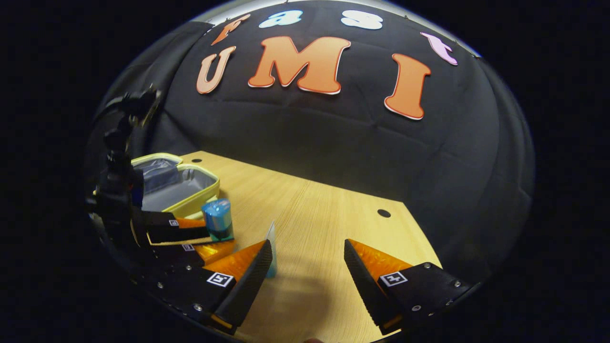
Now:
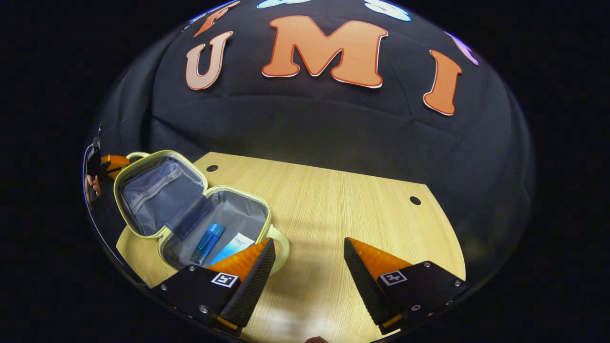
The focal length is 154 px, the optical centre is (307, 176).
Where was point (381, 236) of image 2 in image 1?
[323, 235]
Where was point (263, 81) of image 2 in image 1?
[248, 90]
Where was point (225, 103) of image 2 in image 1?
[219, 107]
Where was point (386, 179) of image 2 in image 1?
[353, 190]
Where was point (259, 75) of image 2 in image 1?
[246, 85]
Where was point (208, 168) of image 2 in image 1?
[192, 160]
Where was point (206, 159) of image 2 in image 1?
[194, 155]
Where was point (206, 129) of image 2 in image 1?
[201, 128]
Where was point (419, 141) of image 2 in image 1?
[384, 147]
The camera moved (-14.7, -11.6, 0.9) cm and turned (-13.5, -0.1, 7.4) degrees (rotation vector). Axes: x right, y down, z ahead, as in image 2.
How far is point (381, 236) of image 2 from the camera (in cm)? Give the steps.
Same point in image 1: (323, 235)
Lens distortion: too large to triangulate
Depth ≈ 35.5 cm
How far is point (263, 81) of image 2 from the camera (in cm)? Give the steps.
Same point in image 1: (248, 90)
Lens distortion: too large to triangulate
Depth ≈ 38.3 cm
